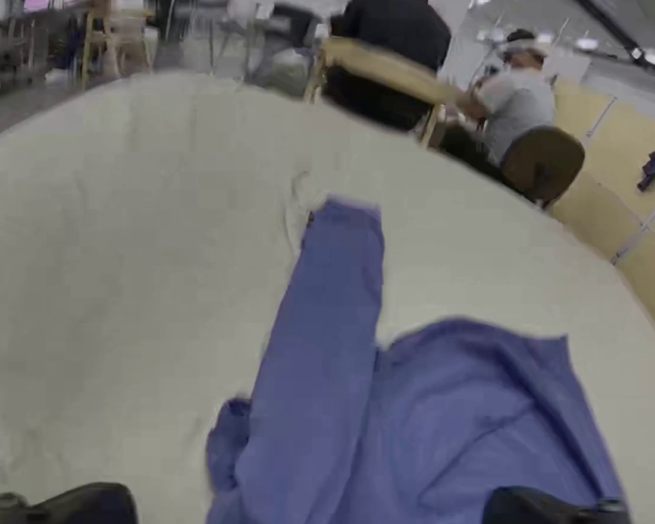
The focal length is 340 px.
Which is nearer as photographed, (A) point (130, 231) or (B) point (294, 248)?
(A) point (130, 231)

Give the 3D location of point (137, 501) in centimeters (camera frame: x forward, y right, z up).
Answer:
(15.0, -12.0, -14.4)

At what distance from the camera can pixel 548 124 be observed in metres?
1.393

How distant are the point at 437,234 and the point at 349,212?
182 millimetres

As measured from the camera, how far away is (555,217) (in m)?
2.188

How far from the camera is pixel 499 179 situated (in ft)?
4.989

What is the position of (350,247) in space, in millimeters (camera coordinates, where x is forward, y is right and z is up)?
(407, 28, 18)

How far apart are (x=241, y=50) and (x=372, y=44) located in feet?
3.003

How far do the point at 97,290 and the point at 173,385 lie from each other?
12.3cm

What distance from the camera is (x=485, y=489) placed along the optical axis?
225 mm

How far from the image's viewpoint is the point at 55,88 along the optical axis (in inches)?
82.26

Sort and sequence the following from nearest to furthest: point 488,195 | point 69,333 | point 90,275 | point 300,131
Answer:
point 69,333 → point 90,275 → point 300,131 → point 488,195

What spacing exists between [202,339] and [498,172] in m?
1.629

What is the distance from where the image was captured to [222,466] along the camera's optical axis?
187 mm

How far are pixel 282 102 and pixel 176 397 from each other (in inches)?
35.28

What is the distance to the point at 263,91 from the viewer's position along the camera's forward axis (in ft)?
3.181

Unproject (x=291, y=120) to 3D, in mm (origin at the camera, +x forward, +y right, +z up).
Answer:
(783, -82, 346)

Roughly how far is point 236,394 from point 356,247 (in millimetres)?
235

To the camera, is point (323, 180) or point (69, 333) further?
point (323, 180)

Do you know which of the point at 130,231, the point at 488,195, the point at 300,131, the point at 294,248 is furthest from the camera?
the point at 488,195

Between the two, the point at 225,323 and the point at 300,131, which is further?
the point at 300,131

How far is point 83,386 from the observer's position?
19.3cm

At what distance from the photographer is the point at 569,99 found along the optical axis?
2333mm
